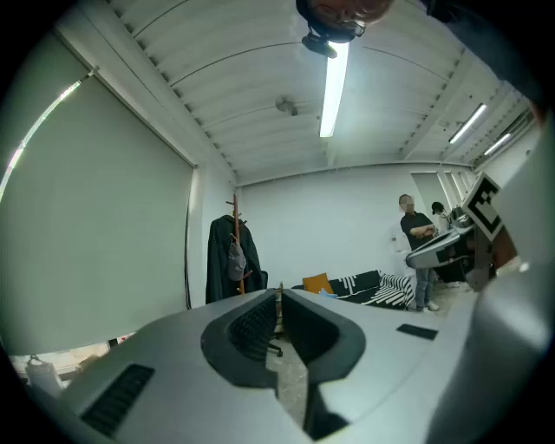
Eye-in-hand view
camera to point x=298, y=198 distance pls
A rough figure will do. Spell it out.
two hundred fifty-two centimetres

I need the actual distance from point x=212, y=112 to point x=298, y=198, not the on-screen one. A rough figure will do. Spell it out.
two hundred centimetres

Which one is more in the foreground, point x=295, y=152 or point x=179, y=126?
point x=179, y=126

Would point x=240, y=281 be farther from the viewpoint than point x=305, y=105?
no

